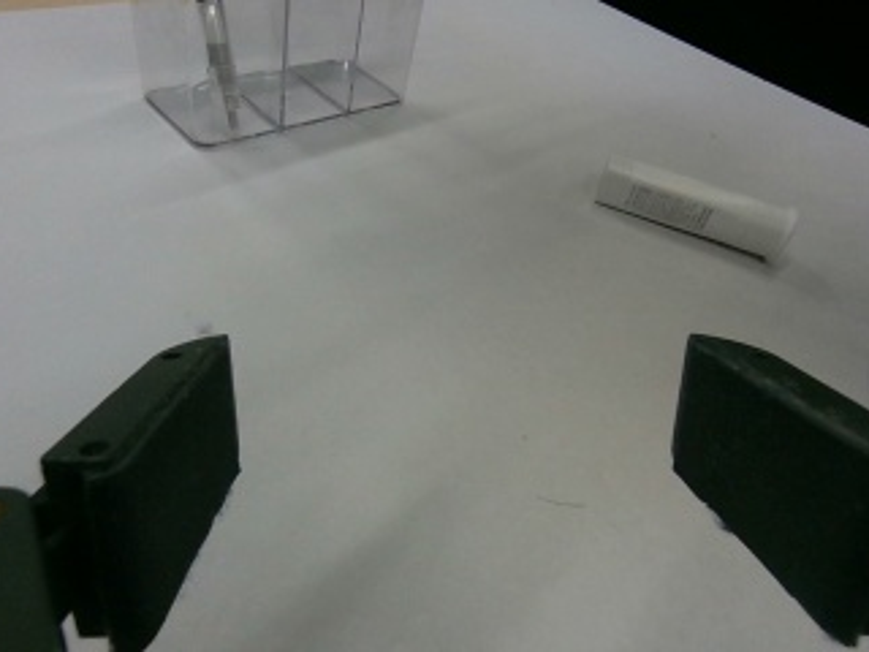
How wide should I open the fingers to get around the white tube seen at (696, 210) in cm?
2.4 centimeters
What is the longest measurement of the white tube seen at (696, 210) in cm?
9.0 centimeters
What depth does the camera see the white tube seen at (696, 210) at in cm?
27.7 centimeters
